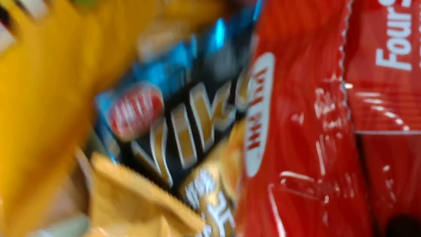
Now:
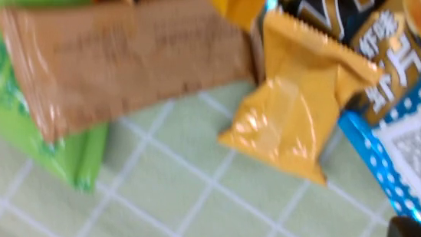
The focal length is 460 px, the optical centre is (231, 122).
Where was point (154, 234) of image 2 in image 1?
out of view
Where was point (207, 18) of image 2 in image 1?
hidden
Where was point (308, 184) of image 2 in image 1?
out of view
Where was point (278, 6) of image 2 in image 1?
[113, 147]
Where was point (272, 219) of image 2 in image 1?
out of view
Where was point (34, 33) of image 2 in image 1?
out of view
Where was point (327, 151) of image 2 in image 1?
out of view
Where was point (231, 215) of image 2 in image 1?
out of view
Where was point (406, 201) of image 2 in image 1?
out of view
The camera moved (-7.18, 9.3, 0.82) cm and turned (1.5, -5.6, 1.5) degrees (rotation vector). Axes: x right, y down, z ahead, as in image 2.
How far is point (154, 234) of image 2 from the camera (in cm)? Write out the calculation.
Same point in image 1: out of view, so can't triangulate
Estimated depth ≈ 29.2 cm
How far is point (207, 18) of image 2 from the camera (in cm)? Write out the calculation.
Same point in image 1: hidden, so can't triangulate
Estimated depth ≈ 25.9 cm
